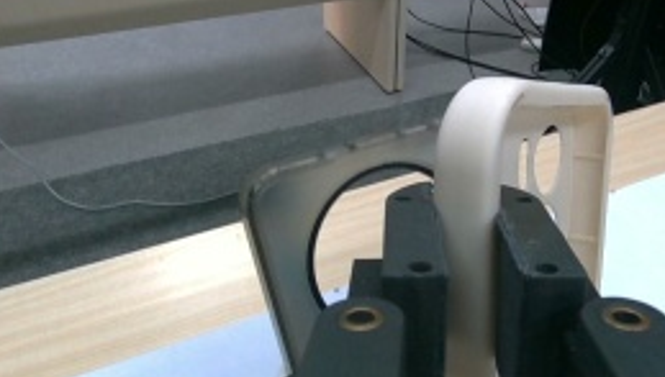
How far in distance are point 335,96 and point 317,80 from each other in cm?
12.2

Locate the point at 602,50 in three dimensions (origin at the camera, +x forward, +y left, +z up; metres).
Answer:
(1.397, -0.717, 0.370)

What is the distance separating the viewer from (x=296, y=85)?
188.7cm

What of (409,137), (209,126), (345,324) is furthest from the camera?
(209,126)

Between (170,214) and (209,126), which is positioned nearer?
(170,214)

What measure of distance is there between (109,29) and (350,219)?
4.175ft

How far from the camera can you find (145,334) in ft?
1.056

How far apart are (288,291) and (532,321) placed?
0.086 meters

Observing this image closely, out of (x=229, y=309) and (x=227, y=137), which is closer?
(x=229, y=309)

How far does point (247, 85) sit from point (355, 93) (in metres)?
0.359

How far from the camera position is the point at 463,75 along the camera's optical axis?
6.211 ft

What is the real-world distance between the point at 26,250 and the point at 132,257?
3.726ft

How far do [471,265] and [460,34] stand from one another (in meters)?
2.176

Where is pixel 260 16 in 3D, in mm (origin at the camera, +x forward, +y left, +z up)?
(2338, 282, 700)

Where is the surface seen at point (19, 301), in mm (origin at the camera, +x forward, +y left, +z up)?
(349, 178, -65)

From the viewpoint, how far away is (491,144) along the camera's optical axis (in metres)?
0.093

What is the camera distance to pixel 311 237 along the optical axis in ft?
0.492

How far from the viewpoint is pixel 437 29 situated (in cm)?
217.9

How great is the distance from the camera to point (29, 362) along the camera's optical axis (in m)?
0.314

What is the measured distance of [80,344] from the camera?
0.320 m

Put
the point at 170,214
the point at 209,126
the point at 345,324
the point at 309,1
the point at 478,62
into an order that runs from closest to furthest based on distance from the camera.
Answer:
the point at 345,324, the point at 170,214, the point at 309,1, the point at 209,126, the point at 478,62

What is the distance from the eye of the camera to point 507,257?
3.31 inches

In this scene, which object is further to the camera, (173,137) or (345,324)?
(173,137)
